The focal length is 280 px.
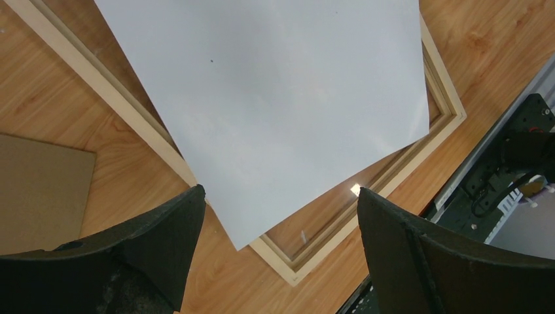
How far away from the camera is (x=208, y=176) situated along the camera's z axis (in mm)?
295

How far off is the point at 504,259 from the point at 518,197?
53.6 cm

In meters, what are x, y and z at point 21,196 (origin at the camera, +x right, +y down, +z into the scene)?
(-0.264, 0.037, 0.283)

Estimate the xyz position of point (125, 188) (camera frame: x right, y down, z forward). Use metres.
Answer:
(-0.174, 0.032, 0.310)

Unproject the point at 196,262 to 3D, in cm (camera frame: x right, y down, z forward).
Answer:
(-10.4, 12.4, 33.9)

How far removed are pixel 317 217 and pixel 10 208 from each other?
33.4 cm

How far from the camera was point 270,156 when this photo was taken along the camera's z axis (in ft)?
1.026

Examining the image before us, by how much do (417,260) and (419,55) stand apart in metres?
0.323

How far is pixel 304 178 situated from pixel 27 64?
305mm

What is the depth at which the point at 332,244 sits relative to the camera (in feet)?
1.180

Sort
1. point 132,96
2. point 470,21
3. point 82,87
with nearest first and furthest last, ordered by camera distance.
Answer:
point 132,96
point 82,87
point 470,21

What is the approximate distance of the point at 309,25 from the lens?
0.299m

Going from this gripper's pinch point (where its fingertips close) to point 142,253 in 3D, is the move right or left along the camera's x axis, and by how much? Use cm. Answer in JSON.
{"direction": "left", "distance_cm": 3.9}

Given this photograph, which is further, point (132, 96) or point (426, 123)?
point (426, 123)

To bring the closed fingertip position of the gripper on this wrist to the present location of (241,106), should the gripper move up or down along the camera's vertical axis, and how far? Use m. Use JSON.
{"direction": "up", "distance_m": 0.073}

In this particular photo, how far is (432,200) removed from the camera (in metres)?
0.426

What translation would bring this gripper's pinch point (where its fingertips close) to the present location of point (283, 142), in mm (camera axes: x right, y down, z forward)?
(2, -36, 166)

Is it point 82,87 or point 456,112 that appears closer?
point 82,87

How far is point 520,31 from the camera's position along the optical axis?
434 millimetres

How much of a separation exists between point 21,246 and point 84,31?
0.230 metres

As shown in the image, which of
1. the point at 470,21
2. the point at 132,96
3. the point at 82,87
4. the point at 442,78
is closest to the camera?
the point at 132,96

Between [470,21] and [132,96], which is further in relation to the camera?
[470,21]

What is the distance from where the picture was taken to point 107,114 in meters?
0.298

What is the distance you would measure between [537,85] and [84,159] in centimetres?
65.5

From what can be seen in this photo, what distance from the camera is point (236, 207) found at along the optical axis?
0.308 metres

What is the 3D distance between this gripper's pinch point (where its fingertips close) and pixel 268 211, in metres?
0.181

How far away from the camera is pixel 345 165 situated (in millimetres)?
350
